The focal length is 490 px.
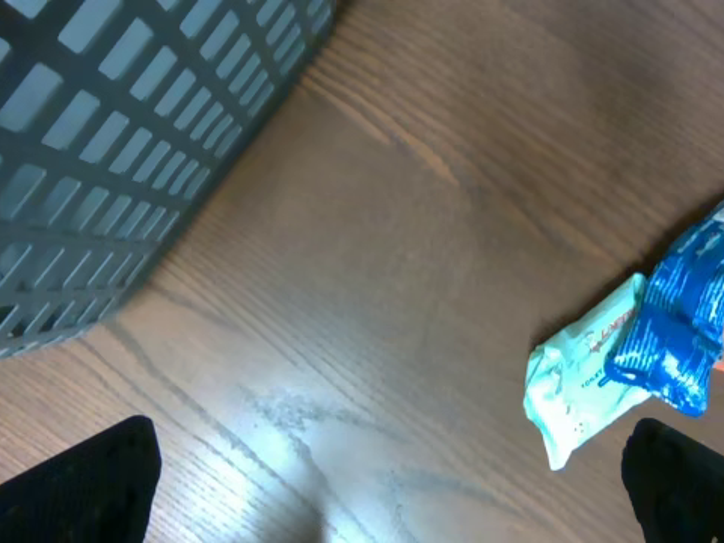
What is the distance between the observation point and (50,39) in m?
0.16

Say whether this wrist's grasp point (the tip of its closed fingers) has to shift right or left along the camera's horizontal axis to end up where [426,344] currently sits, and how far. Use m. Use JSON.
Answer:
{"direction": "right", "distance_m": 0.044}

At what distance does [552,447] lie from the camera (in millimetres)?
325

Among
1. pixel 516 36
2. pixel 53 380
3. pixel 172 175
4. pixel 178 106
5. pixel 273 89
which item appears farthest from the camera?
pixel 53 380

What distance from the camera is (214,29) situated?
0.771 feet

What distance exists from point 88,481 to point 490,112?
0.36m

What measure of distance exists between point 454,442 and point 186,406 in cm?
20.6

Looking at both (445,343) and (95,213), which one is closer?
(95,213)

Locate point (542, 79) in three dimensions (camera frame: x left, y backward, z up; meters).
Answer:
(-0.139, -0.368, 0.148)

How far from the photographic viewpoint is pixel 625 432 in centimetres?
34.6

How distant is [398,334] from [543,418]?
0.12 meters

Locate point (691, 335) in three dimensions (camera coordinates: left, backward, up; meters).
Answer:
(-0.208, -0.296, -0.040)

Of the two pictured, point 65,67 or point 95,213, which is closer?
point 65,67

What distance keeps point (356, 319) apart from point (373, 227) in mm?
71

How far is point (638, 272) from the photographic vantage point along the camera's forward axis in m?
0.35

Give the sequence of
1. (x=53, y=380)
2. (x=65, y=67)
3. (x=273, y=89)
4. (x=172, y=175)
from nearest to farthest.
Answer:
(x=65, y=67), (x=172, y=175), (x=273, y=89), (x=53, y=380)

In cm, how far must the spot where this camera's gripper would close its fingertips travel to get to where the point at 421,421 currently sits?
28.2

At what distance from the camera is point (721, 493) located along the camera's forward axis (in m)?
0.07

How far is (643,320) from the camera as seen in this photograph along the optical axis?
305 millimetres

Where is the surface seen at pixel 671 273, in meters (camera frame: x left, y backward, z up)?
(-0.206, -0.313, -0.001)

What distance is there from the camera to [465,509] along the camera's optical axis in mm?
355

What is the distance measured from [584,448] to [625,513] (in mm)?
54

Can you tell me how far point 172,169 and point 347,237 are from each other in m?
0.14

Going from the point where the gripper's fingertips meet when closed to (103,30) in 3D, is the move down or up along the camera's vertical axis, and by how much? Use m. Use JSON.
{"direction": "up", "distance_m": 0.120}

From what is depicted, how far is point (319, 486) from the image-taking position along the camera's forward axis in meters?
0.37

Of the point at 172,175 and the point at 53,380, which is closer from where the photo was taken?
the point at 172,175

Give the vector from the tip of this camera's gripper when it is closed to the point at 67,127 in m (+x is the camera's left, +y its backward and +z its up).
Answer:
(0.119, -0.100, 0.090)
